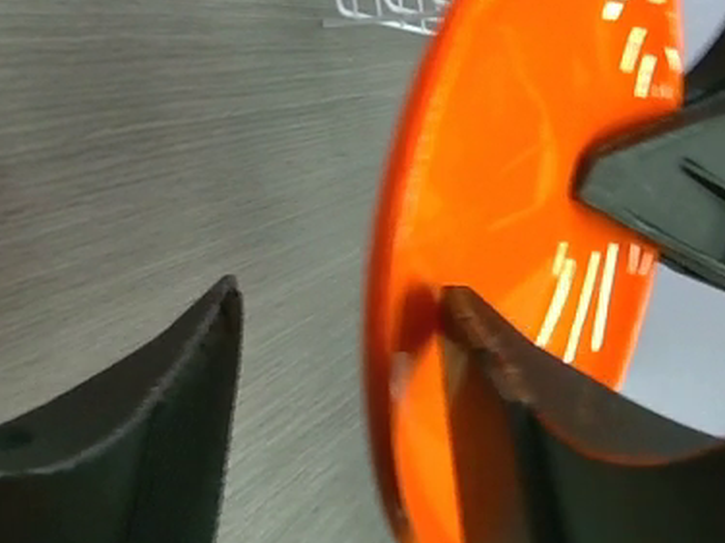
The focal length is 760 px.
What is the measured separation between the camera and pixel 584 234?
0.205m

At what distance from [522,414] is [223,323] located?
0.061 meters

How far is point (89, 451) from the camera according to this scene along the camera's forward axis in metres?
0.070

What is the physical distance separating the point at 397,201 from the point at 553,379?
36 millimetres

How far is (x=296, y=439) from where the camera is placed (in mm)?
357

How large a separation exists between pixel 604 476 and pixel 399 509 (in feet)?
0.266

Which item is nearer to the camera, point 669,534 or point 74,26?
point 669,534

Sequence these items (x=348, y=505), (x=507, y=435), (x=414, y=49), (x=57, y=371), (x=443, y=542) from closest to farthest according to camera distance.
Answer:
1. (x=507, y=435)
2. (x=443, y=542)
3. (x=57, y=371)
4. (x=348, y=505)
5. (x=414, y=49)

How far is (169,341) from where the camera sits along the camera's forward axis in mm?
111

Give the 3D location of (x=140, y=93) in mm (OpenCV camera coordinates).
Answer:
(-87, -69, 290)

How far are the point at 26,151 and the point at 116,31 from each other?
0.066 metres

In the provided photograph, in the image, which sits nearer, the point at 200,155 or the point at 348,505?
the point at 200,155

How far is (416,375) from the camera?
0.142 metres

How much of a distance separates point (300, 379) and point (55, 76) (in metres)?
0.177

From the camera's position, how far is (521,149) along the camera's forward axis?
17.7cm

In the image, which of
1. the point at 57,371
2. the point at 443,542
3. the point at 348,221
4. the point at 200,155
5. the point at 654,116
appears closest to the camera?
the point at 443,542

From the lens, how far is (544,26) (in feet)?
0.534

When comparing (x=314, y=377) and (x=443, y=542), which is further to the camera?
(x=314, y=377)

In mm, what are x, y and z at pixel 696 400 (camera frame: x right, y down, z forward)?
(348, 134, 801)

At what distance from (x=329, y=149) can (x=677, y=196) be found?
22.5 centimetres

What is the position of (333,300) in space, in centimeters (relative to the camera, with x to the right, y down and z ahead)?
(-1.5, 1.4, 39.4)

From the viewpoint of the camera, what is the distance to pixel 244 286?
1.098ft

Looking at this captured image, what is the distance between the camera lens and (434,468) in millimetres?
149
